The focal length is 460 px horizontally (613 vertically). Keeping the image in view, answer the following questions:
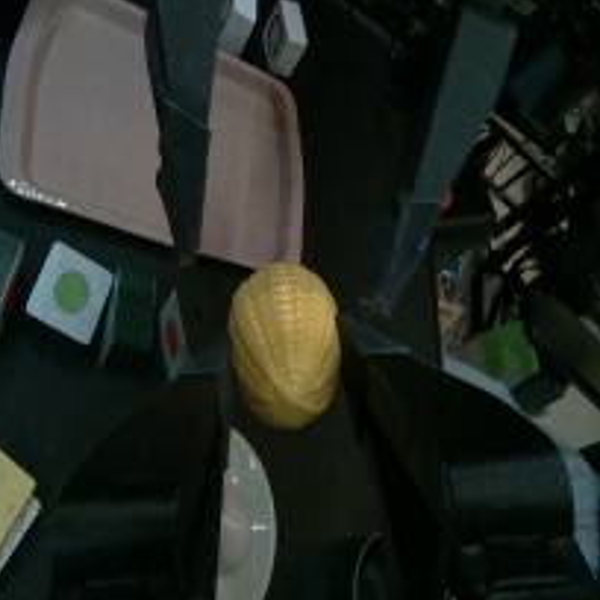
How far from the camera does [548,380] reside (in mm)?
834

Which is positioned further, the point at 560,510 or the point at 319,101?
the point at 319,101

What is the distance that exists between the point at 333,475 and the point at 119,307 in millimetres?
177

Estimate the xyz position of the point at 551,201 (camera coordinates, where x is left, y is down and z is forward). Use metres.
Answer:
(-0.904, -0.268, 1.692)

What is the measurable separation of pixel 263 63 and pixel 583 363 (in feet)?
2.112

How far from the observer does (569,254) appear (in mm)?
1566

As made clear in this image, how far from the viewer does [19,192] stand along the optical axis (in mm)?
264

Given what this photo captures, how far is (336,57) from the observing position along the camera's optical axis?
1.573 feet

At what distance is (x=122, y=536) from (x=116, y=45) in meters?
0.334

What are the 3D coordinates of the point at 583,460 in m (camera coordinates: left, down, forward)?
(-0.431, 0.183, 0.728)

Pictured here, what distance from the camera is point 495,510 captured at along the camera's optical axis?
74 mm

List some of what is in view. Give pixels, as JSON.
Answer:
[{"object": "pink tray", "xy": [151, 107]}, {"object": "corn", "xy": [280, 342]}]

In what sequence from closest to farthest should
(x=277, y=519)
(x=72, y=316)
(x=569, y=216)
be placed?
(x=72, y=316), (x=277, y=519), (x=569, y=216)

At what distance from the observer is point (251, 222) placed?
14.17 inches

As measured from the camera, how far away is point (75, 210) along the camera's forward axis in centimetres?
27.8

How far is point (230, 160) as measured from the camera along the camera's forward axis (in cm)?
36.5

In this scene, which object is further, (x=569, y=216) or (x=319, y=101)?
(x=569, y=216)

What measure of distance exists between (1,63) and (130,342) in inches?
6.77
